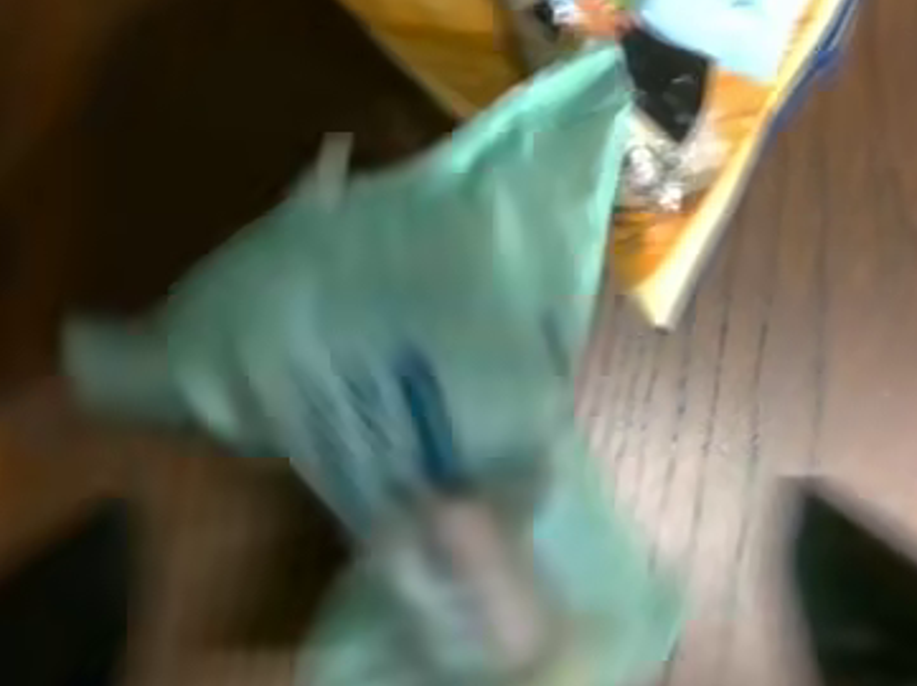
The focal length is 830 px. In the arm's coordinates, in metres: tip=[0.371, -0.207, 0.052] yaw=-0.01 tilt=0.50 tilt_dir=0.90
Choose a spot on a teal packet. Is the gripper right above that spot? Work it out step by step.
Teal packet: pixel (443, 341)
Where the gripper would land: (338, 433)
Offset right in the image ≈ -0.003 m
Offset up in the image ≈ 0.027 m
Image right, in the arm's axes = (cos(yaw), sin(yaw)) = (cos(-0.01), sin(-0.01)) = (1.000, -0.010)
Image up, in the arm's axes = (-sin(yaw), cos(yaw)) = (0.010, 1.000)
Move = offset right × image right + offset up × image up = -0.003 × (1.000, -0.010) + 0.027 × (0.010, 1.000) = (-0.003, 0.027) m
Goal = tip + move = (0.371, -0.207) + (-0.003, 0.027) = (0.368, -0.180) m
Length of the move = √((-0.003)² + 0.027²) = 0.027 m
Lined up (within 0.02 m)? 0.027 ≥ 0.02, so no
